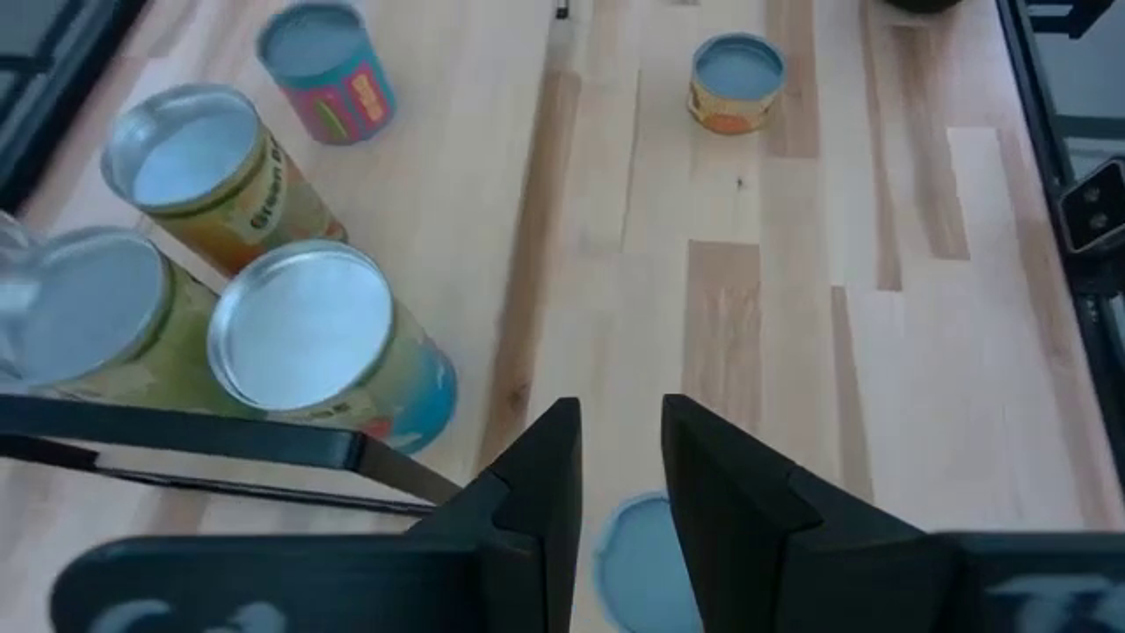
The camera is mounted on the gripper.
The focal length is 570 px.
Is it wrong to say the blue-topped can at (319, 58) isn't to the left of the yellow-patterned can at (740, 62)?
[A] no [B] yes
[B]
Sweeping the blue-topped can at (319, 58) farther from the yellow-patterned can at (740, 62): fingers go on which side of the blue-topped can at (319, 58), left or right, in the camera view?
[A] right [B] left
[A]
